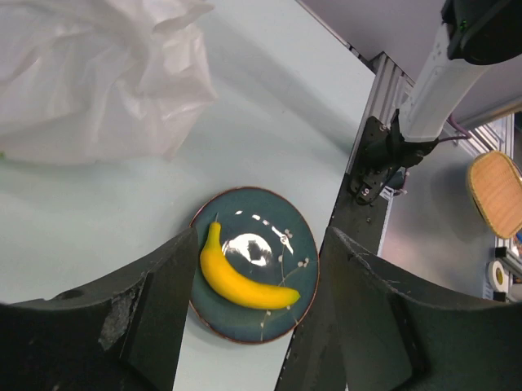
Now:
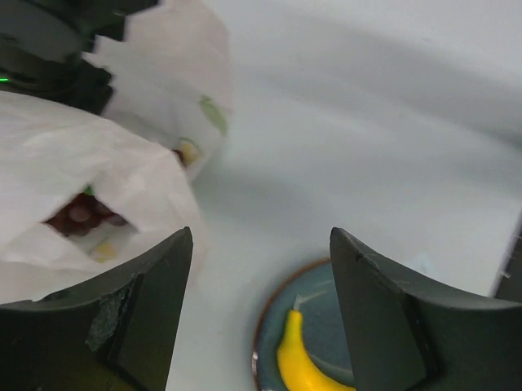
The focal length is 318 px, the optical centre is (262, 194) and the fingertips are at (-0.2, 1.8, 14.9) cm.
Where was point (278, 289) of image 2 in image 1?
[205, 204]
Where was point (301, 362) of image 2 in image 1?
[219, 259]
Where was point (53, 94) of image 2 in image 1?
out of view
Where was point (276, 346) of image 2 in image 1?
[201, 247]
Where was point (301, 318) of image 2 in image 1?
[220, 227]
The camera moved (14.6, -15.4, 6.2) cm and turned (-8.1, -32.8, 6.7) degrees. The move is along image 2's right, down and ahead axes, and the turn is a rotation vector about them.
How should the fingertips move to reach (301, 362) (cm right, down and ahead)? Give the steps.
Same point in image 1: (219, 259)
Lens distortion: small
Corrected for the turn = (219, 259) rotated by (8.1, 32.8, -6.7) degrees = (416, 210)
Parallax in y = 210 - 362 = -152 px
Pixels from centre = 210 - 194 = 16 px
Depth = (focal length · move down - pixels from centre · move ahead) / parallax = (318 · (-15.4) - 16 · 6.2) / (-152) = (-4897.2 - 99.2) / (-152) = -4996.4 / (-152) = 32.9 cm
Right of the camera ≈ 4.1 cm
Down from the camera ≈ 17.7 cm
From the fingertips = (right, down, depth) - fingertips = (4.1, 17.7, 32.9) - (-0.2, 1.8, 14.9) = (4.3, 15.9, 18.0) cm
Between the fingers? no
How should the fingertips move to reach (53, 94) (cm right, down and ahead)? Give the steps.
Same point in image 1: out of view, so can't triangulate
Depth by eye ≈ 23.3 cm
Right of the camera ≈ -15.5 cm
Down from the camera ≈ -7.4 cm
From the fingertips = (right, down, depth) - fingertips = (-15.5, -7.4, 23.3) - (-0.2, 1.8, 14.9) = (-15.3, -9.2, 8.4) cm
Between the fingers? no
